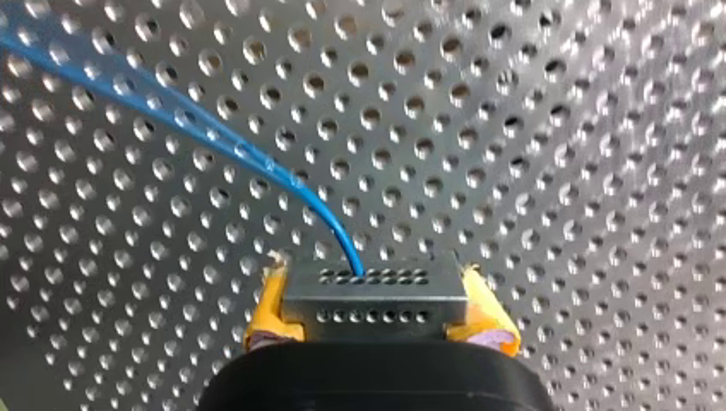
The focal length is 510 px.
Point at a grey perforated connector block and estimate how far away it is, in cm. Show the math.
Position in the image: (396, 303)
Edges: (282, 303), (464, 295)
Apparent size = sqrt((464 - 282)^2 + (303 - 295)^2) = 182 px
True size: about 4.0 cm
Depth = focal length * true size / apparent size = 510 * 4.0 / 182 = 11.2 cm
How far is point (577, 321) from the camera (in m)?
0.28
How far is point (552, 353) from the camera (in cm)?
28.5
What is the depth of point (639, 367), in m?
0.29
